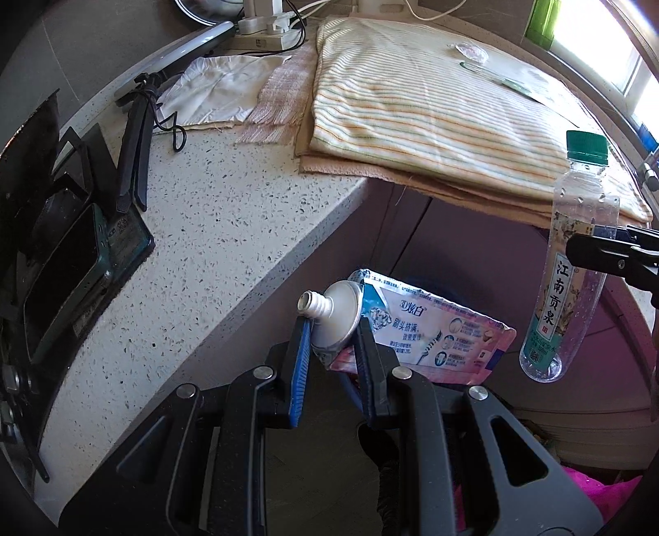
Operator: So how far is the surface at x=163, y=204 from the surface at x=497, y=82?
(A) 25.9 cm
(B) 45.4 cm
Robot: B
Operator: How far off is the surface at x=437, y=135 from whoever took this picture?
(A) 52.4 cm
(B) 31.5 cm
(C) 18.9 cm
(D) 87.2 cm
Robot: C
Operator: Is the gap between the camera and the surface at x=347, y=417 smaller than 50 cm?
(A) No
(B) Yes
Robot: A
Operator: Depth to the surface at x=295, y=476, please.
(A) 127.9 cm
(B) 47.0 cm
(C) 77.5 cm
Robot: C
Operator: Compute the depth of the surface at x=497, y=82 in camera coordinates.
(A) 14.6 cm
(B) 24.6 cm
Robot: B
Operator: If I'm looking through this camera, how far away is the surface at x=409, y=57?
(A) 25.2 cm
(B) 42.1 cm
Robot: A
Operator: What's the z-distance of the surface at x=183, y=348 from the camera?
(A) 45.9 cm
(B) 24.5 cm
(C) 13.1 cm
(D) 7.0 cm
Robot: C
